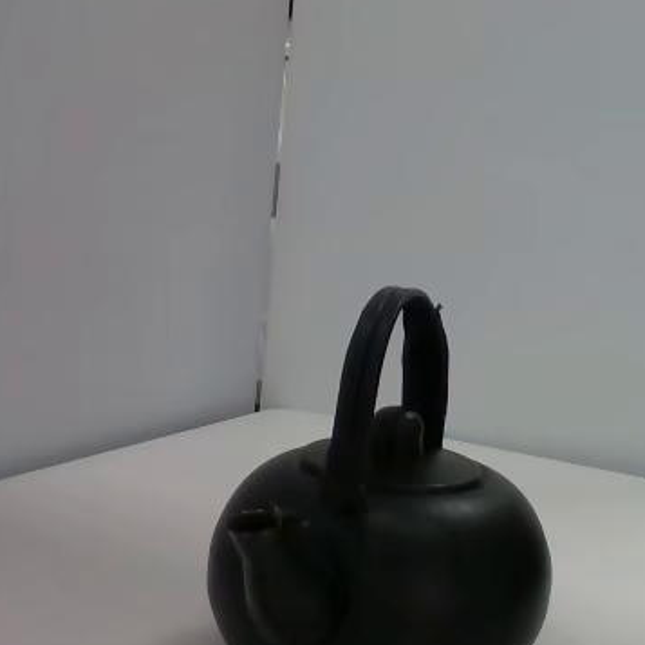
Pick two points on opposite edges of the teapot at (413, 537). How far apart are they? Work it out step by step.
Physical size ≈ 11.6 cm
Opposite edges: (292, 452), (540, 627)
Apparent size = √((540 − 292)² + (627 − 452)²) = 304 px
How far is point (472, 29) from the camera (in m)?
0.833
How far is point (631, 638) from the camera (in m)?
0.513
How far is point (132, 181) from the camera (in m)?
0.719
